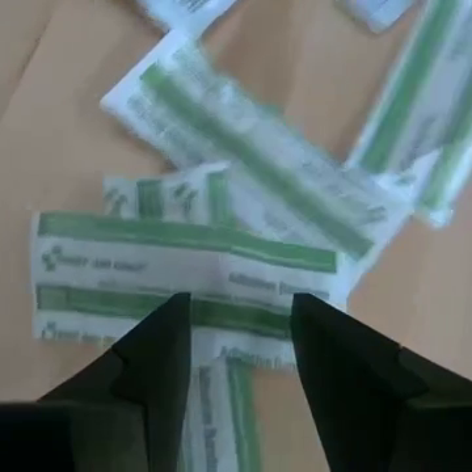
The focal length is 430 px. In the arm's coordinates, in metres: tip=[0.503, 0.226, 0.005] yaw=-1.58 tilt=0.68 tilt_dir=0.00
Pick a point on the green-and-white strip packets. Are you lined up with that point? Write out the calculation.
Green-and-white strip packets: pixel (188, 256)
Where the gripper would land, going straight down: (246, 309)
Offset right in the image: about -0.015 m
Offset up in the image: about 0.014 m
Image right, in the arm's axes = (cos(yaw), sin(yaw)) = (cos(-1.58), sin(-1.58)) = (-0.009, -1.000)
Image up, in the arm's axes = (-sin(yaw), cos(yaw)) = (1.000, -0.009)
Move = offset right * image right + offset up * image up = -0.015 * (-0.009, -1.000) + 0.014 * (1.000, -0.009) = (0.014, 0.015) m
Target = tip + move = (0.503, 0.226) + (0.014, 0.015) = (0.517, 0.241) m
Length of the move = sqrt(0.014^2 + 0.015^2) = 0.021 m
Lined up (within 0.02 m)? 0.021 >= 0.02, so no
